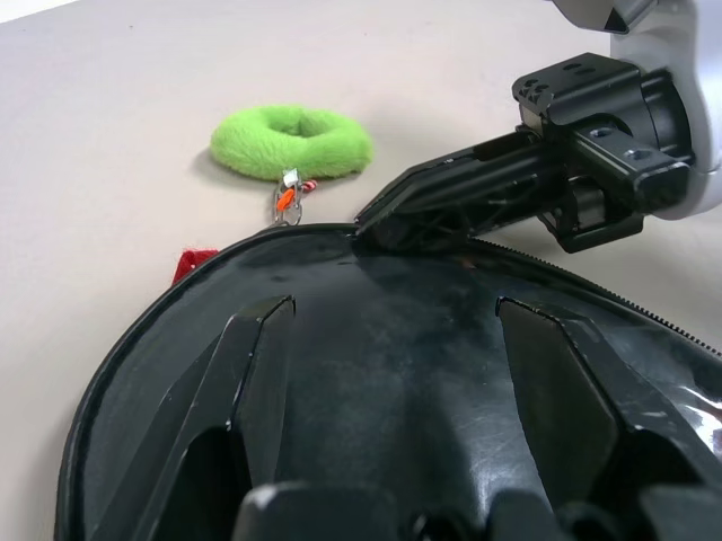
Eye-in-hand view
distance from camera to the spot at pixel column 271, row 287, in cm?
15.5 centimeters
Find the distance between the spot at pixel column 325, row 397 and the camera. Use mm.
126 millimeters
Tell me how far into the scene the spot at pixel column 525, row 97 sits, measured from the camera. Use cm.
15.2 centimeters
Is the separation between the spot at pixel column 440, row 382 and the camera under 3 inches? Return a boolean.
false
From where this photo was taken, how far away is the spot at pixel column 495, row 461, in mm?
117 millimeters
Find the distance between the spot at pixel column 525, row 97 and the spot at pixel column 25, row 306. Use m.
0.195 meters
